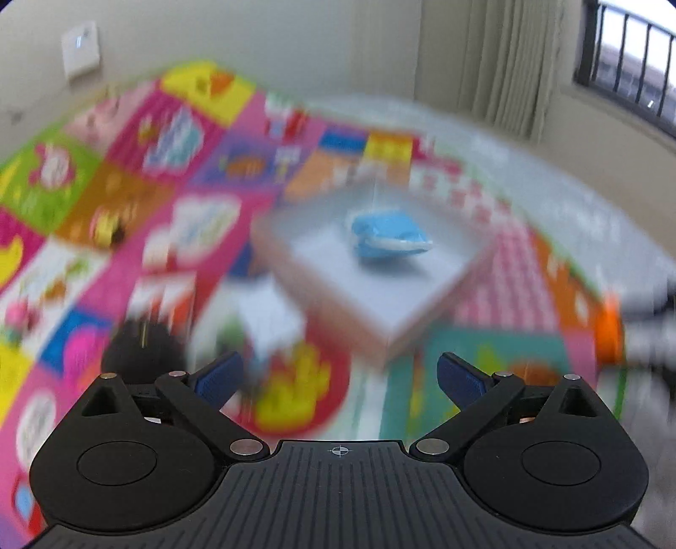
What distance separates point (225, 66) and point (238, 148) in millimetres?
624

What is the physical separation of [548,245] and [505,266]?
0.368ft

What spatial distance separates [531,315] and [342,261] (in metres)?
0.23

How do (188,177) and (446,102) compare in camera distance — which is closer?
(188,177)

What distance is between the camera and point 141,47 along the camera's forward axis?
68.2 cm

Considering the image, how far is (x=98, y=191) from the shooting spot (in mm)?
459

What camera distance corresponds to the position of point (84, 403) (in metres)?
0.07

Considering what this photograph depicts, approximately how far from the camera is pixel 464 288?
287 mm

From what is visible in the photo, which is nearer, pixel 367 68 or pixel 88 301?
pixel 88 301

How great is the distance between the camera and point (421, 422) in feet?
0.76

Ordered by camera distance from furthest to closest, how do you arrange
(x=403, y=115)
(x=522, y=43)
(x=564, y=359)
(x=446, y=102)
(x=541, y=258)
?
1. (x=446, y=102)
2. (x=522, y=43)
3. (x=403, y=115)
4. (x=541, y=258)
5. (x=564, y=359)

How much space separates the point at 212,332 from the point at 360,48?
4.406 feet

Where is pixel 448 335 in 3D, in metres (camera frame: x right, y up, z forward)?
(0.109, -0.057, 0.298)

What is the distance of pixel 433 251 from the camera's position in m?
0.39

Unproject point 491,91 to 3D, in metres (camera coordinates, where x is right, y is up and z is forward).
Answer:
(0.823, 1.008, 1.338)

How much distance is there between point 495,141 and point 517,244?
55.5 cm

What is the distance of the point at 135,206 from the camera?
46.6 centimetres

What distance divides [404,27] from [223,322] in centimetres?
147.6

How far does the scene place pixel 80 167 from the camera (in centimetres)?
43.7

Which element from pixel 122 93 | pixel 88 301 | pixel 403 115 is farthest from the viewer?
pixel 403 115

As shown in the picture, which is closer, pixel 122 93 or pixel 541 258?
pixel 541 258

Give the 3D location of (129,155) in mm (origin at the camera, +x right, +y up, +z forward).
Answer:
(-416, 244, 490)

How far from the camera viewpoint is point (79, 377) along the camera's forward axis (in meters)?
0.22
